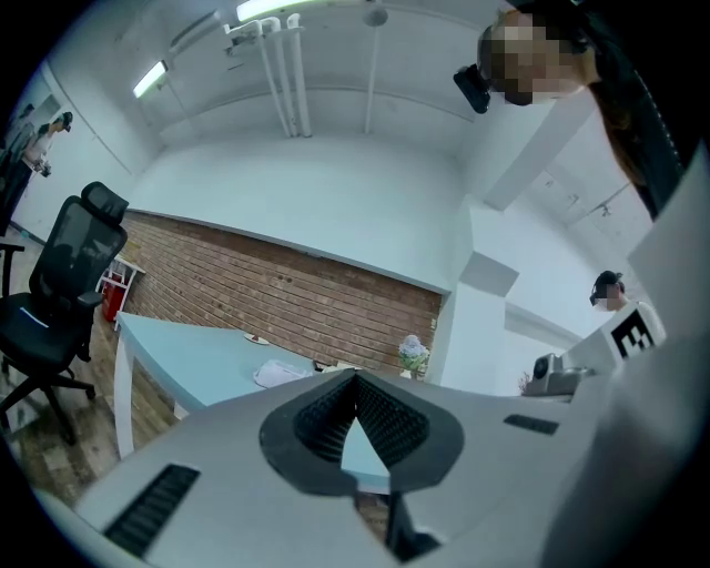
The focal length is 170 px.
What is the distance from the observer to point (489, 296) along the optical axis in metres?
0.911

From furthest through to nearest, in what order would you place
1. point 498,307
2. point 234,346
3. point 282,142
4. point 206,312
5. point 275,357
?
1. point 282,142
2. point 206,312
3. point 498,307
4. point 275,357
5. point 234,346

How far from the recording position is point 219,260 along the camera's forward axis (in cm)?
115.8

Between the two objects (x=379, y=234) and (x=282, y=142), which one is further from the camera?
(x=282, y=142)

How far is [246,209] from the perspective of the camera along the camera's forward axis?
1.148 m

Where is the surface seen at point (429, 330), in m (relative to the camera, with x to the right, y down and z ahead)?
(0.512, 0.291, 1.044)

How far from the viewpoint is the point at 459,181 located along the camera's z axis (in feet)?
4.365

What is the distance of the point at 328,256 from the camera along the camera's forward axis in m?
1.105

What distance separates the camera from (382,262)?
1035 millimetres

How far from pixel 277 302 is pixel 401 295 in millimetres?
836

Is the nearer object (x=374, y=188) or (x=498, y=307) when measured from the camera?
(x=498, y=307)

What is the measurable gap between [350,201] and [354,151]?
28.47 inches

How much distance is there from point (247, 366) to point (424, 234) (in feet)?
4.102

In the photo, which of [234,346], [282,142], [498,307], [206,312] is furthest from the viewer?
[282,142]

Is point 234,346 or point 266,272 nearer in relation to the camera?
point 234,346

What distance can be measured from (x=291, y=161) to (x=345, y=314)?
1.508 m

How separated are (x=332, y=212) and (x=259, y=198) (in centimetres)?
65.8

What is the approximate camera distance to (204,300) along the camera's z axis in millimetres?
1060

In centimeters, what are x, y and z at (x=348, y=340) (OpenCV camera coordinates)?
(-2.8, 33.5, 101.8)

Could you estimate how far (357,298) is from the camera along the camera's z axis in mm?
1095

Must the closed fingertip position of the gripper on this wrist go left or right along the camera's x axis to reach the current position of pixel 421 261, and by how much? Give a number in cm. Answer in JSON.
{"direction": "right", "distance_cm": 43.6}

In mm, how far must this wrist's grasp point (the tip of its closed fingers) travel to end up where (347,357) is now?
959

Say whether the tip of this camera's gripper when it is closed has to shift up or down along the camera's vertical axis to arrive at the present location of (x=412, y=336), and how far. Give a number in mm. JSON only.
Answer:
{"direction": "down", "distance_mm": 220}

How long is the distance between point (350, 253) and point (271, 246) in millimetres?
634

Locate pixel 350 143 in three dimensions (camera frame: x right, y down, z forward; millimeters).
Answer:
(-34, -1494, 1432)

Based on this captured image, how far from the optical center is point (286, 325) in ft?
3.391

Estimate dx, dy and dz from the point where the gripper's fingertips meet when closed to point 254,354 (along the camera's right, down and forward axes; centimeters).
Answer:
(-44.3, 24.7, 53.7)
